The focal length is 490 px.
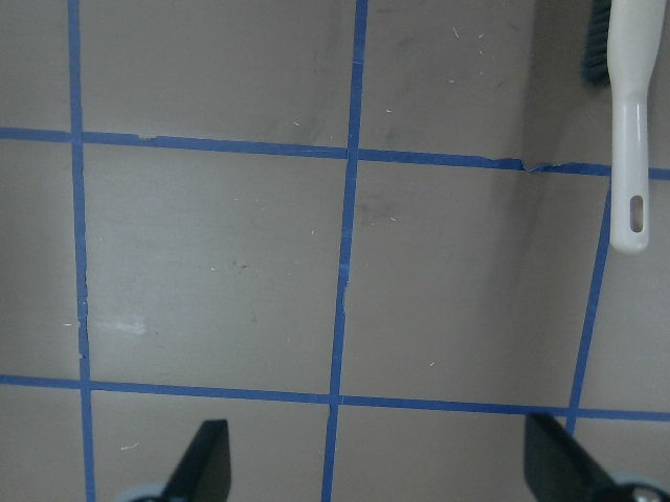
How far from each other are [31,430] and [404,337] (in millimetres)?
385

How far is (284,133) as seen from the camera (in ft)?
1.397

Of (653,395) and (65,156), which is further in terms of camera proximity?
(653,395)

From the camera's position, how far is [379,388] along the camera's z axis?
476mm

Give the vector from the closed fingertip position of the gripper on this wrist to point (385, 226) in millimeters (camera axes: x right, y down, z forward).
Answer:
(33, -82, 283)

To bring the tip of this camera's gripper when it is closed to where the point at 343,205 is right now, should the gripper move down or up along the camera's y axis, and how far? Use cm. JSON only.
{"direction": "up", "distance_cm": 10.0}

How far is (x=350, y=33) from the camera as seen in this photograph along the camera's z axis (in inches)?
16.11

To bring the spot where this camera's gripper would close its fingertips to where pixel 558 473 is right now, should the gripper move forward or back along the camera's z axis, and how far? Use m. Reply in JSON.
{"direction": "back", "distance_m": 0.038}

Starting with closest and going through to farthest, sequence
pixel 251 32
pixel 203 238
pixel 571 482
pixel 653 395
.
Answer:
pixel 571 482
pixel 251 32
pixel 203 238
pixel 653 395

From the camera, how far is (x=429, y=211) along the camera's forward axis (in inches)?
17.34

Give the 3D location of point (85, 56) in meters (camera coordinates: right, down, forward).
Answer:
(-0.214, -0.167, 0.413)

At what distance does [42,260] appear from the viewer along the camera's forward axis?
449 mm

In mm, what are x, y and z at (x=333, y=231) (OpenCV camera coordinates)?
(-3, -19, 444)

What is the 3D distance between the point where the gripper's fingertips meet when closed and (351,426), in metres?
0.345

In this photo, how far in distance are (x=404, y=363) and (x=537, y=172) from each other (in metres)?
0.216

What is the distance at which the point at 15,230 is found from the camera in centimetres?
44.4

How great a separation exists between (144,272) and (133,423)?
0.516 ft

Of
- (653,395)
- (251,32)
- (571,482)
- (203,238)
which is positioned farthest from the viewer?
(653,395)

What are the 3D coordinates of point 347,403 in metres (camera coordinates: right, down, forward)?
(0.011, 0.149, 0.480)

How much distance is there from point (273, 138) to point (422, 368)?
0.258m

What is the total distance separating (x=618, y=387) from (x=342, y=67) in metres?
0.403

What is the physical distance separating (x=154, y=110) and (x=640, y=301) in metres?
0.478

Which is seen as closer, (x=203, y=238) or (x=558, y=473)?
(x=558, y=473)

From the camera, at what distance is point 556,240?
1.462ft

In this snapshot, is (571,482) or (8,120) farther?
(8,120)

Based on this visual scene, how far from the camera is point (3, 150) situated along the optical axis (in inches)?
16.88

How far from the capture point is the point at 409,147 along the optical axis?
428 mm
